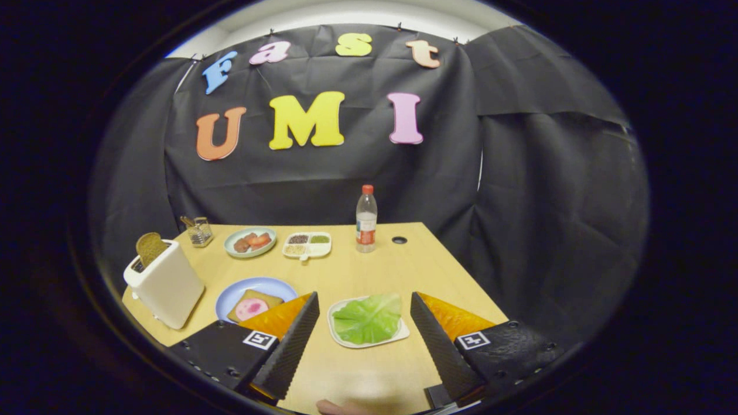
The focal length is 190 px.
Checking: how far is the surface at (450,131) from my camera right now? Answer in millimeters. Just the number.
815
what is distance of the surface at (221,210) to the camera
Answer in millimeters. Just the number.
767
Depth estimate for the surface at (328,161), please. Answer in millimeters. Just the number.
834
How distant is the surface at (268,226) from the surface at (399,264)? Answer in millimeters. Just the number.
583
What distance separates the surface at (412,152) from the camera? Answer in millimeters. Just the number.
868
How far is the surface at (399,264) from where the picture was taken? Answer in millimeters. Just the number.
512
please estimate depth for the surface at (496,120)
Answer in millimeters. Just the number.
657
